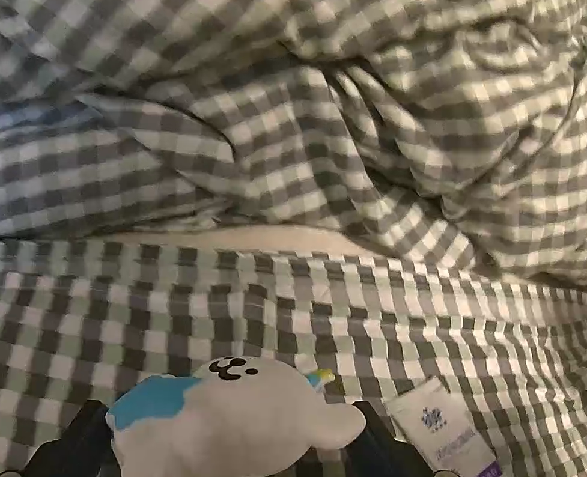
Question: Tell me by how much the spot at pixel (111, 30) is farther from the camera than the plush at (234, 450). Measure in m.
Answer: Roughly 0.039 m.

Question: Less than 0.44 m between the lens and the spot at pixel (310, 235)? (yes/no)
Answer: Yes.

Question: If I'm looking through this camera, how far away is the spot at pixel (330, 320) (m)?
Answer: Roughly 0.168 m.

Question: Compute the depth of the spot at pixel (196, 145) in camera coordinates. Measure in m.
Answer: Roughly 0.172 m.

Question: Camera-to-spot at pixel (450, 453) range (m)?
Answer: Roughly 0.131 m.

